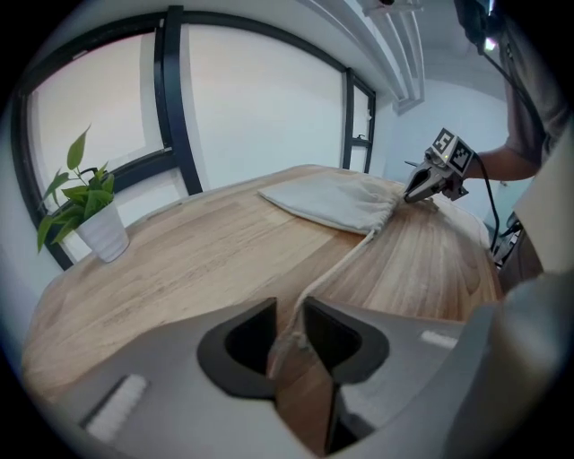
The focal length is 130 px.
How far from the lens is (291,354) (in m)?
0.096

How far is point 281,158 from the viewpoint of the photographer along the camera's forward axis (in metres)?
0.961

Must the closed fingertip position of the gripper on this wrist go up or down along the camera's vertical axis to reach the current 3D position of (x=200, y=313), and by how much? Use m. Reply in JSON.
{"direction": "down", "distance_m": 0.024}

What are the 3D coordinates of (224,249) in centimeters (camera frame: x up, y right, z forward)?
(-2.4, -8.7, 17.1)

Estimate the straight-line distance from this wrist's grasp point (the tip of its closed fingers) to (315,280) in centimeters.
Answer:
2.8

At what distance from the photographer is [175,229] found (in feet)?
0.717

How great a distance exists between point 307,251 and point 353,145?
6.627ft

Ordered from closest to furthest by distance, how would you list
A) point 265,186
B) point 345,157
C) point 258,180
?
point 265,186
point 258,180
point 345,157

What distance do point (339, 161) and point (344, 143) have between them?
0.228 metres

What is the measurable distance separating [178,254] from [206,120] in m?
0.779

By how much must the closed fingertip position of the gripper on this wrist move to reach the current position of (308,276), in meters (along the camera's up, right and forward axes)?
(0.007, 0.011, 0.024)

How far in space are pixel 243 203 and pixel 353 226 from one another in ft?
0.748

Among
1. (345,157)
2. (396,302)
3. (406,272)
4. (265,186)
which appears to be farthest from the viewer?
(345,157)

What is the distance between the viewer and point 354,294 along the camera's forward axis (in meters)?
0.113

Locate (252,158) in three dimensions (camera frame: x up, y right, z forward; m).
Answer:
(0.489, -0.244, 0.814)

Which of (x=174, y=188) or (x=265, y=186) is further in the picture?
(x=174, y=188)

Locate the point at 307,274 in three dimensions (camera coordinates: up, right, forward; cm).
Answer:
(-4.5, 1.8, 13.6)

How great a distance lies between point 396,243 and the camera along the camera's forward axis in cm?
16.3

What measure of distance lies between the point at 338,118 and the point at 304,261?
5.650 ft

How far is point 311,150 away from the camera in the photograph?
1132mm

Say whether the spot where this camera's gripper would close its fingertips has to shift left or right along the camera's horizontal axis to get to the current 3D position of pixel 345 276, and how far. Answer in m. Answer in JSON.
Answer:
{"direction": "right", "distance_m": 0.050}

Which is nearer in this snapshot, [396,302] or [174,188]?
[396,302]

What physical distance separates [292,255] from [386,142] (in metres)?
2.650

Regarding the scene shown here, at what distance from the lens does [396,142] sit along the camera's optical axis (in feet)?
5.686

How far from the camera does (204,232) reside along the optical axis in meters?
0.207

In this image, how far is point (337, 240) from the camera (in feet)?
0.577
